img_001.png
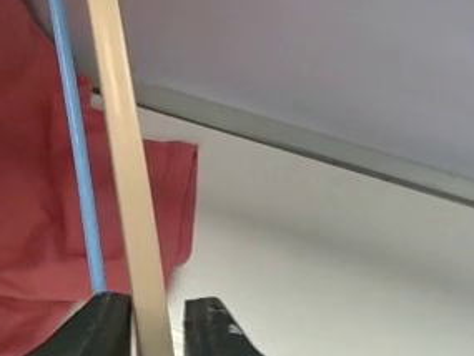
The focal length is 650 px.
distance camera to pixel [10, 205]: 55.6 cm
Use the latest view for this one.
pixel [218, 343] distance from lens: 10.7 cm
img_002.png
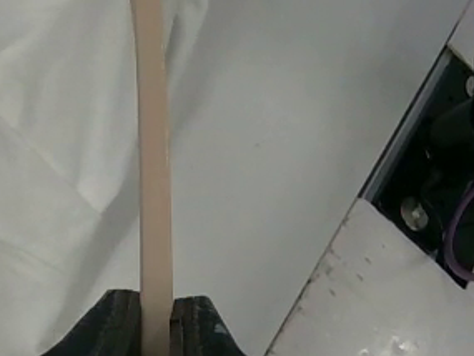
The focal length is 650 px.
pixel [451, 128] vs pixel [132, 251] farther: Pixel [451, 128]
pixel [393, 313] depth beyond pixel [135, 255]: 8.8 cm
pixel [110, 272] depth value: 42.7 cm
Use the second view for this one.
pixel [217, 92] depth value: 51.7 cm
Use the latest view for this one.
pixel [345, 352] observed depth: 49.5 cm
